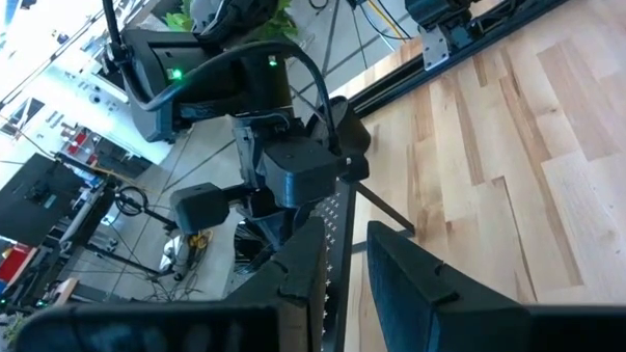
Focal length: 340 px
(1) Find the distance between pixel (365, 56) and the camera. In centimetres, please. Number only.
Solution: 279.3
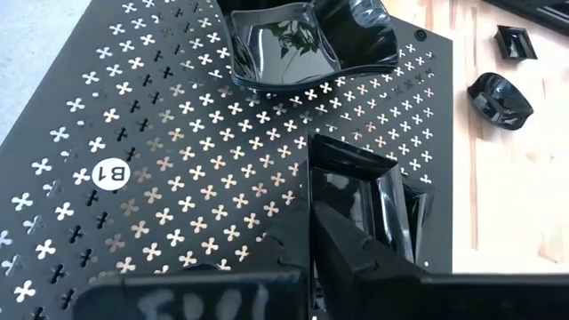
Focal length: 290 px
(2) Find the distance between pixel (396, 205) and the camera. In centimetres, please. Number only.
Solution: 14.9
